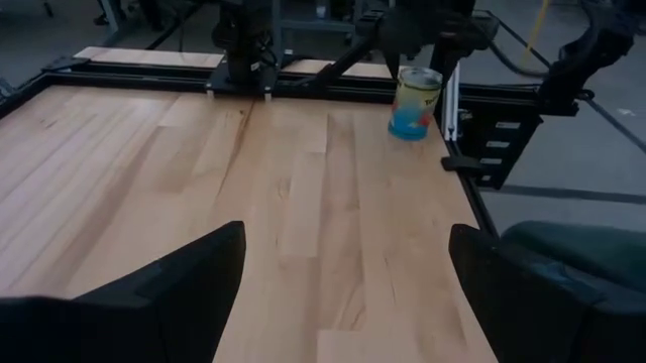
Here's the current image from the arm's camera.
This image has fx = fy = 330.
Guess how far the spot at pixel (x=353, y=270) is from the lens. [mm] 358 mm
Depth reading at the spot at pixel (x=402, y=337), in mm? 309 mm
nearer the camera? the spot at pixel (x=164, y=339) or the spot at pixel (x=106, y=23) the spot at pixel (x=164, y=339)
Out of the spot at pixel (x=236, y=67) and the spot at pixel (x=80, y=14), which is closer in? the spot at pixel (x=236, y=67)
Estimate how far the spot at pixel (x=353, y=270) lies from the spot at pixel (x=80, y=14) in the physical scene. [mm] 4268 mm
